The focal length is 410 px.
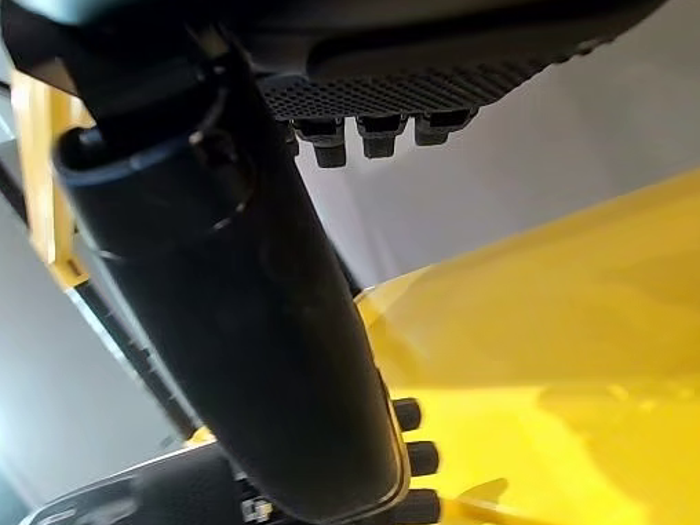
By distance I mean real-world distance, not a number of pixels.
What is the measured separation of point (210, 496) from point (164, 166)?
17.7cm

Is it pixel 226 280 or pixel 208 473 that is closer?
pixel 226 280

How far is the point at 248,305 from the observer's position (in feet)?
0.20

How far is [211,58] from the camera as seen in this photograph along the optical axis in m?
0.05

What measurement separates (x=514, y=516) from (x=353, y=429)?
0.651 ft

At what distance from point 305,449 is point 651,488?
0.652ft

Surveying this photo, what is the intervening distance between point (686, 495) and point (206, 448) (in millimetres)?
213

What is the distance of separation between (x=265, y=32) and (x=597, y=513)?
0.24 m

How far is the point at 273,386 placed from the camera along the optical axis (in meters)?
0.07

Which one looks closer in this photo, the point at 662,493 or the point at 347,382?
the point at 347,382

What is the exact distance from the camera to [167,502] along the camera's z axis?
0.18m

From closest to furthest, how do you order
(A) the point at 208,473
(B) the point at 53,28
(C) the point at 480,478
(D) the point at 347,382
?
(B) the point at 53,28
(D) the point at 347,382
(A) the point at 208,473
(C) the point at 480,478

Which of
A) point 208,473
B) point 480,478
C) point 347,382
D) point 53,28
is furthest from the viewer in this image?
point 480,478

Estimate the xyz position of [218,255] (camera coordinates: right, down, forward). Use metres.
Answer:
(-0.019, -0.001, 0.058)

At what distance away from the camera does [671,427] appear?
0.694 feet

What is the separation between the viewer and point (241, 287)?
0.06 metres

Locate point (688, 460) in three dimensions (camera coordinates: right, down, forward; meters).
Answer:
(0.155, 0.091, 0.193)

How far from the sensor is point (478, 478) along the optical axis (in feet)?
0.83

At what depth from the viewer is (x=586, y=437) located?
0.769 ft

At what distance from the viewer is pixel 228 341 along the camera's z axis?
63 mm

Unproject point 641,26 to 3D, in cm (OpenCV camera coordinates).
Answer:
(29.6, -24.0, 42.9)

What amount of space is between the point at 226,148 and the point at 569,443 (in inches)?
10.19

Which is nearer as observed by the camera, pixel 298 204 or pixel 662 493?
pixel 298 204
